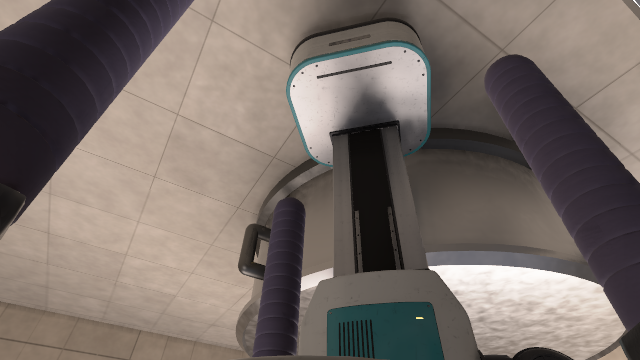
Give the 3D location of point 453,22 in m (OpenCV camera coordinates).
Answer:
(0.493, -0.581, 1.234)

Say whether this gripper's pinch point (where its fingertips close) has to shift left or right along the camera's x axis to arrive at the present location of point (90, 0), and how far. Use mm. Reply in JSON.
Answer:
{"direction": "left", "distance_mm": 44}

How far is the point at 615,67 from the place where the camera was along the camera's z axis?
1.34 meters

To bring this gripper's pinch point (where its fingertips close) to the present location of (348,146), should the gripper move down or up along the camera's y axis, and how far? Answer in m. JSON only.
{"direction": "up", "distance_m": 0.090}

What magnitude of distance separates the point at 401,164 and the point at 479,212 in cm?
44.2

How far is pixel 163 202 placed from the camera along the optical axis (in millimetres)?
2040

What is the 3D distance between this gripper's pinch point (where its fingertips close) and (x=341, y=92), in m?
1.06

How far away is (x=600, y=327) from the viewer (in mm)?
1542

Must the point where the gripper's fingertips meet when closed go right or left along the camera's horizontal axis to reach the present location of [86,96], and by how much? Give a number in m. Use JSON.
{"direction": "left", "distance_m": 0.039}

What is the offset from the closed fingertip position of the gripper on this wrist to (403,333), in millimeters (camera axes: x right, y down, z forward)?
(136, 289, 421)

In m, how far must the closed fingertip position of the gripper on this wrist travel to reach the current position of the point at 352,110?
1.11

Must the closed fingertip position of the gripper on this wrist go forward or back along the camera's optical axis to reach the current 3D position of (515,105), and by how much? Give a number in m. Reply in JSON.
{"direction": "back", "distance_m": 0.035}

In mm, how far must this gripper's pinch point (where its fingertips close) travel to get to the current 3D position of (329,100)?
1080

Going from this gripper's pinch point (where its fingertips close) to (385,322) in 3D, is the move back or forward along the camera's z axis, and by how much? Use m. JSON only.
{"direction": "forward", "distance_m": 0.439}

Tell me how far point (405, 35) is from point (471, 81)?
0.49 meters

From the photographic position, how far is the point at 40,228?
7.467 feet

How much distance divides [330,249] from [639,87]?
1.46m

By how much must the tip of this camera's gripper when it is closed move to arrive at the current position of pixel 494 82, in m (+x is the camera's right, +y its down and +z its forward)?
(0.056, -0.001, -0.023)

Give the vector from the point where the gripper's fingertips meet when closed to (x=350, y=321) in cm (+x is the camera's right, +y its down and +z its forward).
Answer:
(5.1, 28.3, 45.6)

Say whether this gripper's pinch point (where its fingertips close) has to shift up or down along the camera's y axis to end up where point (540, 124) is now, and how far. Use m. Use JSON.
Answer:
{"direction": "down", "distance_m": 0.017}
